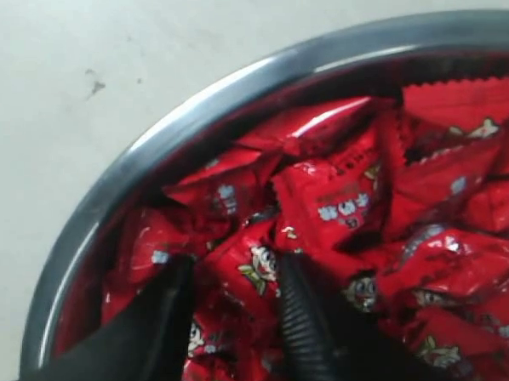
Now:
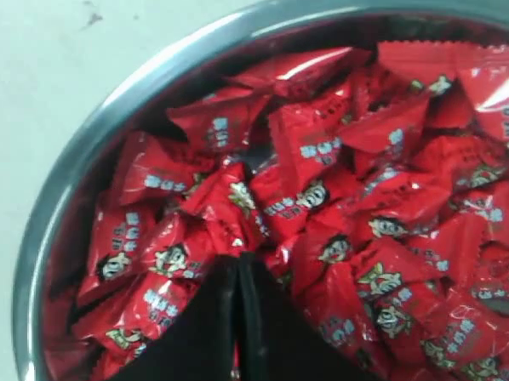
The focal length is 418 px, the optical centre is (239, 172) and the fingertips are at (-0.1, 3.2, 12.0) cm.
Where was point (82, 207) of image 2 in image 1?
[87, 290]
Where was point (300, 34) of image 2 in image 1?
[313, 86]
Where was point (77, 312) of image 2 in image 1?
out of view
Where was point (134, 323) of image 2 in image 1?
out of view
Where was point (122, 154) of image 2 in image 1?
[124, 232]
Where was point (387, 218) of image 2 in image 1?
[434, 292]
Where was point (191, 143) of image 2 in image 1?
[198, 213]
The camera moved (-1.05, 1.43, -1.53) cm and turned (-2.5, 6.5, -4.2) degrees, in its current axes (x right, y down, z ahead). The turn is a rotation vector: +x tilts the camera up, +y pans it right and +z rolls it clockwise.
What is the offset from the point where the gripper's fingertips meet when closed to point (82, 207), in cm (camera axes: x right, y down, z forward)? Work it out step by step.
Match in image 1: (87, 290)
Lens distortion: small
Corrected for the turn = (87, 290) rotated by (2.5, -6.5, 4.2) degrees = (25, 262)
Parallax in x = 25 - 82 = -57 px
Pixels from centre = 25 - 239 = -214 px
Depth = (focal length * move right - pixels from centre * move ahead) / parallax = (418 * (-1.05) - (-214) * (-1.53)) / (-57) = (-438.9 - 327.42) / (-57) = -766.32 / (-57) = 13.4 cm
Right of the camera = (x - centre x) * depth / focal length = (82 - 239) * 13.4 / 418 = -5.0 cm
Down from the camera = (y - centre y) * depth / focal length = (207 - 172) * 13.4 / 418 = 1.1 cm
From the fingertips = (right, down, depth) - fingertips = (-5.0, 1.1, 13.4) - (-0.1, 3.2, 12.0) = (-4.9, -2.1, 1.4) cm
Would the fingertips close on that exact spot? no
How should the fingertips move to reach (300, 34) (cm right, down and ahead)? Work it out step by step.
Match in image 1: (313, 86)
Lens distortion: small
Corrected for the turn = (313, 86) rotated by (2.5, -6.5, 4.2) degrees = (272, 72)
Parallax in y = 72 - 34 = 38 px
Pixels from centre = 72 - 172 = -100 px
Depth = (focal length * move down - pixels from centre * move ahead) / parallax = (418 * 1.43 - (-100) * (-1.53)) / 38 = (597.74 - 153) / 38 = 444.74 / 38 = 11.7 cm
Right of the camera = (x - centre x) * depth / focal length = (300 - 239) * 11.7 / 418 = 1.7 cm
Down from the camera = (y - centre y) * depth / focal length = (34 - 172) * 11.7 / 418 = -3.9 cm
From the fingertips = (right, down, depth) - fingertips = (1.7, -3.9, 11.7) - (-0.1, 3.2, 12.0) = (1.8, -7.1, -0.3) cm
Would the fingertips close on that exact spot? no
